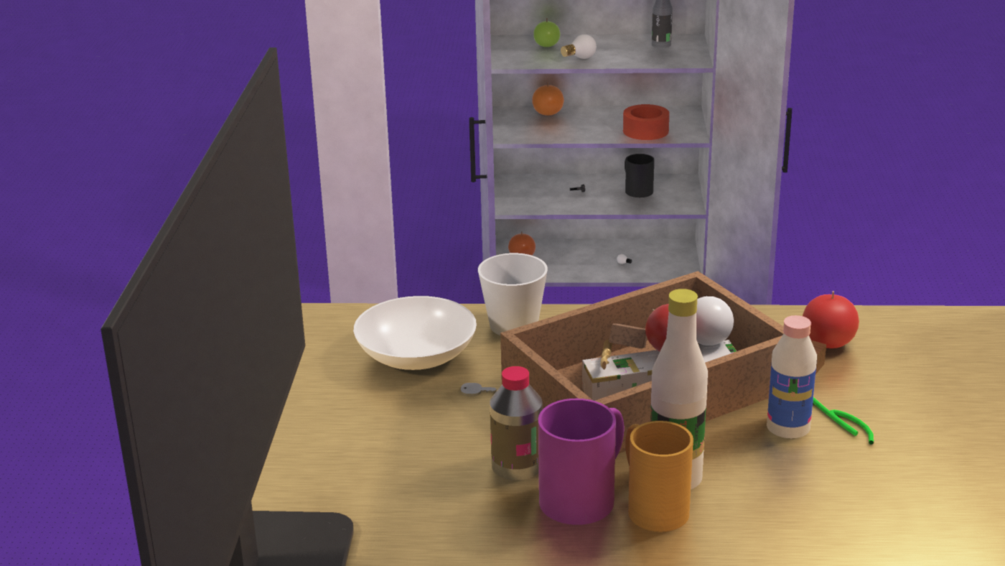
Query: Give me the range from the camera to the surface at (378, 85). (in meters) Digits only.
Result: 3.05
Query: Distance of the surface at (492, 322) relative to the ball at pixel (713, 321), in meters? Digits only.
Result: 0.31
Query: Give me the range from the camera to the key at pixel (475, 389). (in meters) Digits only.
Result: 1.82
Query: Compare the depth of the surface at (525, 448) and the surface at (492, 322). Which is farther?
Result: surface at (492, 322)
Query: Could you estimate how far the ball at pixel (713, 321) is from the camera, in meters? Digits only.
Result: 1.79
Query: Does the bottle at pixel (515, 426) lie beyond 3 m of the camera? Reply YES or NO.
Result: NO
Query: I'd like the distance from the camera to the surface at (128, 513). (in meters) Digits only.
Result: 2.89
